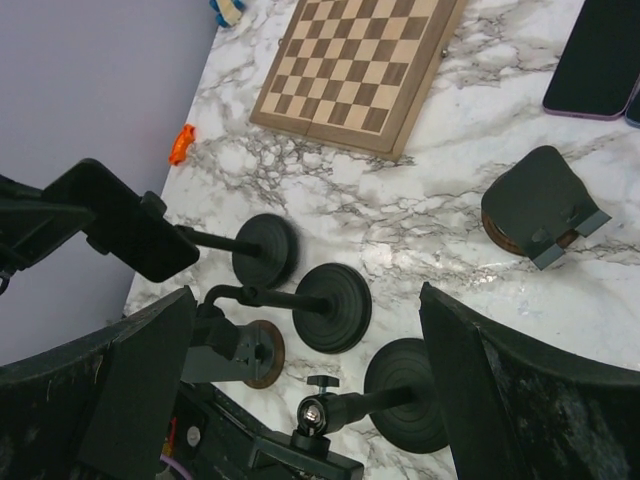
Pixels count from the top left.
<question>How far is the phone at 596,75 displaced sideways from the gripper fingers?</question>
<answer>Right: 0.266 m.</answer>
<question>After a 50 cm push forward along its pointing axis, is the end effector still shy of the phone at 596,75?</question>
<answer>No.</answer>
